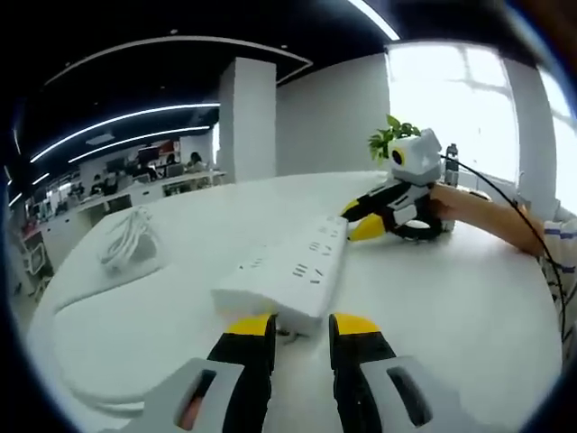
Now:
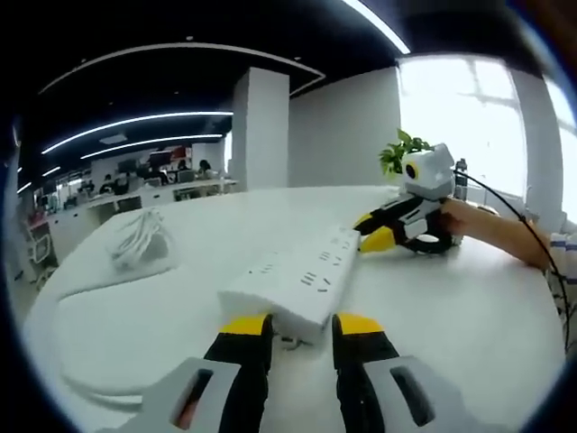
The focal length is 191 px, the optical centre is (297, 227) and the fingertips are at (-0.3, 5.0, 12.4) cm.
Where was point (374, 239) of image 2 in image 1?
[364, 227]
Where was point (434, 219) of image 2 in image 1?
[423, 205]
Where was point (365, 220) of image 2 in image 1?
[352, 207]
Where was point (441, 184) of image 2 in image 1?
[428, 170]
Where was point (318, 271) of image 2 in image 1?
[309, 262]
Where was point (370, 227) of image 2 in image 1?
[359, 214]
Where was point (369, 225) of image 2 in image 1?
[356, 212]
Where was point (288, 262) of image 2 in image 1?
[278, 254]
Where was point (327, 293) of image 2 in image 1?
[320, 285]
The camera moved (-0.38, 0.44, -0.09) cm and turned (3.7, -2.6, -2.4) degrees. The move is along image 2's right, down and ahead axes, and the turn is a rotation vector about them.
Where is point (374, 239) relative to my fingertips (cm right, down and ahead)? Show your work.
Same point in image 1: (364, 227)
Lens distortion: small
Corrected for the turn = (364, 227) rotated by (-3.7, 2.6, 2.4) degrees = (374, 243)
Shift in y = 243 - 239 = 4 px, too small to triangulate
Depth ≈ 24.3 cm
Right of the camera ≈ 10.4 cm
Down from the camera ≈ 1.6 cm
From the fingertips = (right, down, depth) - fingertips = (10.4, 1.6, 24.3) - (-0.3, 5.0, 12.4) = (10.7, -3.4, 11.9) cm
Between the fingers? no
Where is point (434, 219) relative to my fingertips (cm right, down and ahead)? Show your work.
Same point in image 1: (423, 205)
Lens distortion: too large to triangulate
Depth ≈ 23.0 cm
Right of the camera ≈ 20.2 cm
Down from the camera ≈ -1.2 cm
From the fingertips = (right, down, depth) - fingertips = (20.2, -1.2, 23.0) - (-0.3, 5.0, 12.4) = (20.5, -6.2, 10.6) cm
Between the fingers? no
